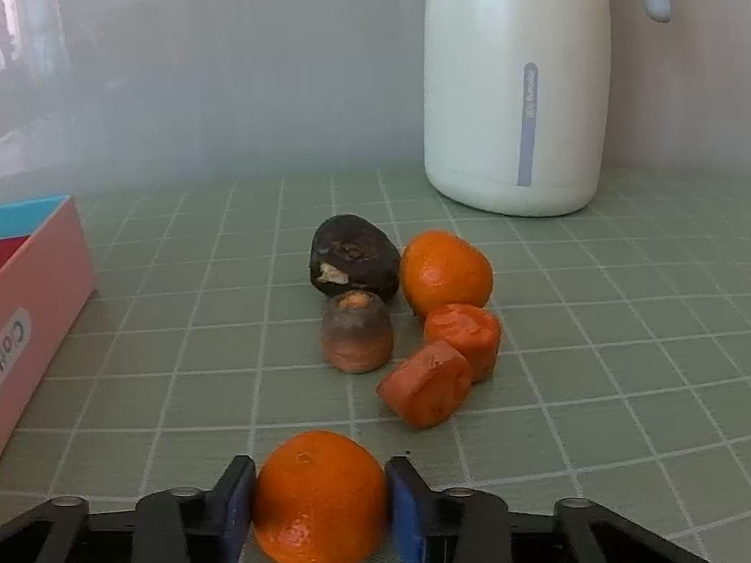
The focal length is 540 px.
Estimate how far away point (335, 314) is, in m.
0.219
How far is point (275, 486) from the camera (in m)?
0.129
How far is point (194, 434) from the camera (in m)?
0.201
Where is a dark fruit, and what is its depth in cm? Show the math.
Position in the image: (355, 322)
Edge pixels: (357, 291), (357, 372)
Apparent size = 372 - 291 = 81 px
Real size ≈ 3.4 cm
Depth = focal length * real size / apparent size = 540 * 3.4 / 81 = 22.7 cm
